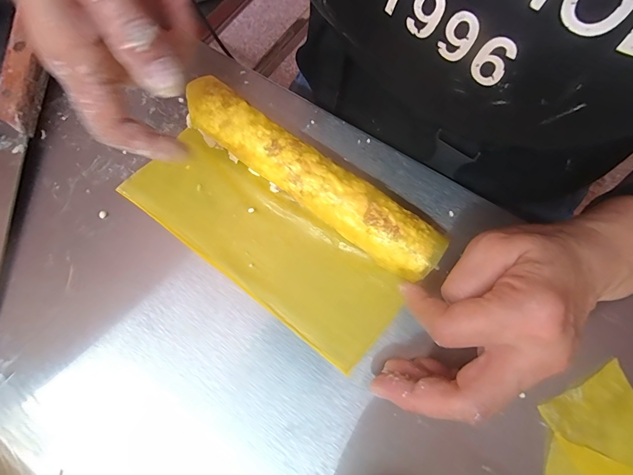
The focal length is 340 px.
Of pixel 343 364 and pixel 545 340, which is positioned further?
pixel 343 364

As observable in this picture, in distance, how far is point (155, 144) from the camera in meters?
0.20

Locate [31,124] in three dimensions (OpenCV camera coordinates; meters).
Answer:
(-0.220, -0.087, 0.266)

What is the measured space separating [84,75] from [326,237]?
0.16m

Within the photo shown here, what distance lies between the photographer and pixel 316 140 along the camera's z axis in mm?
275

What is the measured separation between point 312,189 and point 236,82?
0.13m

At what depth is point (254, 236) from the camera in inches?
9.53

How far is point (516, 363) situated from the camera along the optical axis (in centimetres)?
16.3

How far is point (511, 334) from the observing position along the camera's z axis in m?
0.16

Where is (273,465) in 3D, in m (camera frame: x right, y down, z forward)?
(-0.025, 0.131, 0.197)

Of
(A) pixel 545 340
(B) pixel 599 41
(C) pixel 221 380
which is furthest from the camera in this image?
(C) pixel 221 380

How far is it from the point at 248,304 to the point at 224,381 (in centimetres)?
4.8

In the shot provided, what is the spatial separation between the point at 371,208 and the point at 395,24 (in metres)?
0.10

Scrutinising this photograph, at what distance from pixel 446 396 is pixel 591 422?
110mm

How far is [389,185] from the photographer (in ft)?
0.86

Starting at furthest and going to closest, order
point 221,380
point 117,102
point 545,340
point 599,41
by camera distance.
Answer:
point 221,380, point 117,102, point 545,340, point 599,41

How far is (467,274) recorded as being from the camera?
0.18m

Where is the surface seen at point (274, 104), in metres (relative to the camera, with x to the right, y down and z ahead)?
(-0.035, -0.111, 0.286)

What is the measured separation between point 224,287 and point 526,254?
0.587 feet

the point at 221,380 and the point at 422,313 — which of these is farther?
the point at 221,380

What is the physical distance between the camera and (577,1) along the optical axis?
0.432 feet

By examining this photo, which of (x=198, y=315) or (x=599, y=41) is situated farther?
(x=198, y=315)

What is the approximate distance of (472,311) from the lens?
168 mm
